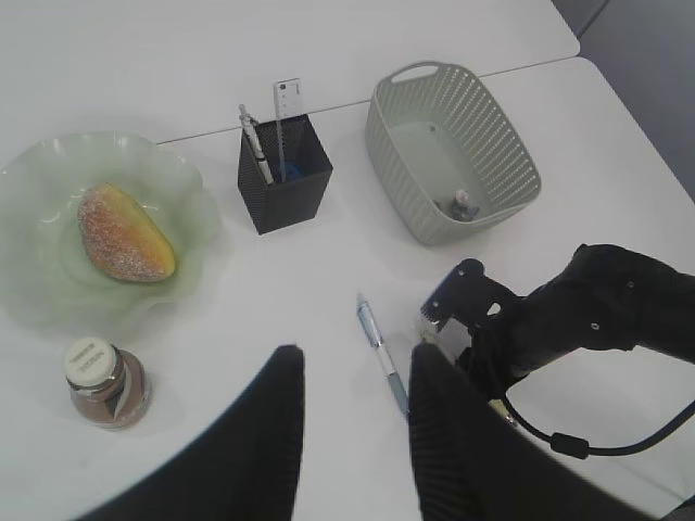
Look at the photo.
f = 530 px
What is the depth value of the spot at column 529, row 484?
0.068 metres

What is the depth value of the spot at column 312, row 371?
0.564 metres

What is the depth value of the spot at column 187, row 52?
0.711 metres

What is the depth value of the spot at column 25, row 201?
0.540 metres

